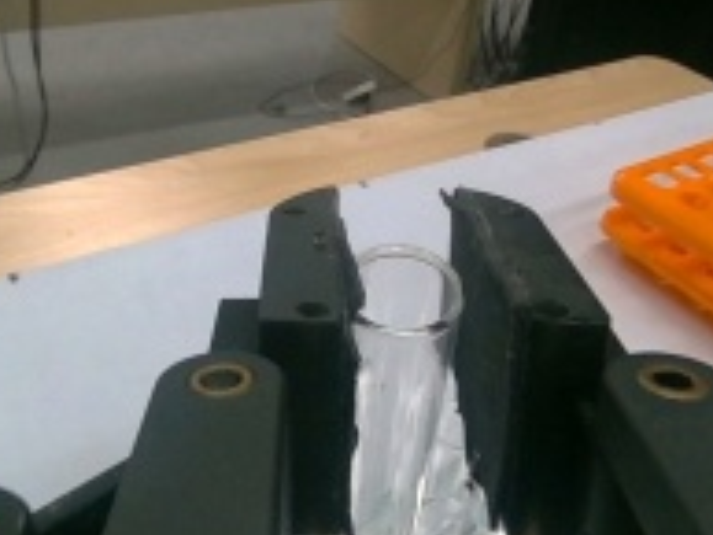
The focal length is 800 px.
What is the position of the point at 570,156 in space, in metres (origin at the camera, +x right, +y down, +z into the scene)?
(0.137, -0.071, 0.521)

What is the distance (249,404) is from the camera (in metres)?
0.07

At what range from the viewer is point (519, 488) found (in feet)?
0.28

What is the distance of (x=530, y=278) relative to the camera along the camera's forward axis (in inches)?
3.50

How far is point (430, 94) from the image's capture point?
209.0 cm

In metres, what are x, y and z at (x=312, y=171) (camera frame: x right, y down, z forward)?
(-0.029, -0.061, 0.511)

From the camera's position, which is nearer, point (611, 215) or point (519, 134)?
point (611, 215)

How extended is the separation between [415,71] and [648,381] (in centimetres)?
213.7

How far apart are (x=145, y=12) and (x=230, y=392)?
5.267 feet

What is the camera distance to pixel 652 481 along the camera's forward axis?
67 mm

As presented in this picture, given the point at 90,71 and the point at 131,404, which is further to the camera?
the point at 90,71

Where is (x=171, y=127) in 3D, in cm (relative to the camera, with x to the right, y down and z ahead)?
(-43.5, -33.0, 185.8)

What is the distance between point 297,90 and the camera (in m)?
2.09

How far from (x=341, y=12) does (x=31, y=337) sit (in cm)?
220.4

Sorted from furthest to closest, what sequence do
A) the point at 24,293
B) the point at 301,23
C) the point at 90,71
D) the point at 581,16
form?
the point at 301,23 > the point at 90,71 > the point at 581,16 > the point at 24,293

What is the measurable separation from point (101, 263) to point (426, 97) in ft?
5.91

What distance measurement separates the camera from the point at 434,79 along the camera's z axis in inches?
82.12

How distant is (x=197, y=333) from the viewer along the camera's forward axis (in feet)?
1.16

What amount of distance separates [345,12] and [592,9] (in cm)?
104.8

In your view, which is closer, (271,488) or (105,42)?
(271,488)

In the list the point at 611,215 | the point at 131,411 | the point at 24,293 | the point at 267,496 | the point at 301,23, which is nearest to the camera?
the point at 267,496

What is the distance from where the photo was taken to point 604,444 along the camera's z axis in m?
0.08

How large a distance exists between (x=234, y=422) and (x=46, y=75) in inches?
84.75
